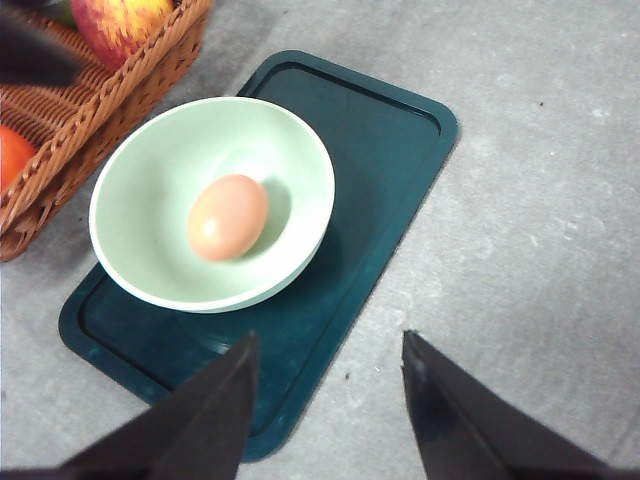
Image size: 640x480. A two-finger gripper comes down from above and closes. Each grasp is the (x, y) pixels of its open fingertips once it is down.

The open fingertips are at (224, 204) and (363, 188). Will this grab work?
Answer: Yes

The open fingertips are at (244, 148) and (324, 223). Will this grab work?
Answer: No

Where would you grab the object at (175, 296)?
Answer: [[227, 214], [335, 155]]

